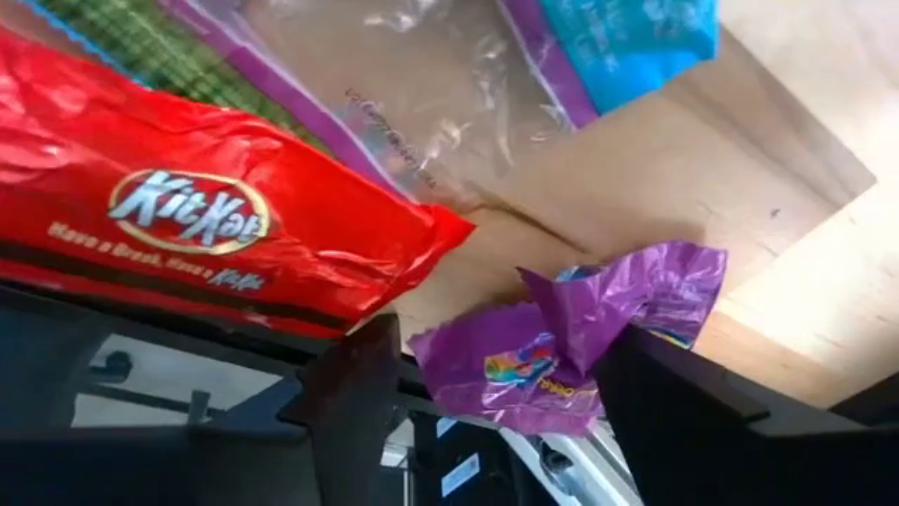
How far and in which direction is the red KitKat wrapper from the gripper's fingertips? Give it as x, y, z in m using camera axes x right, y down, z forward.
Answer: (-0.045, -0.024, -0.045)
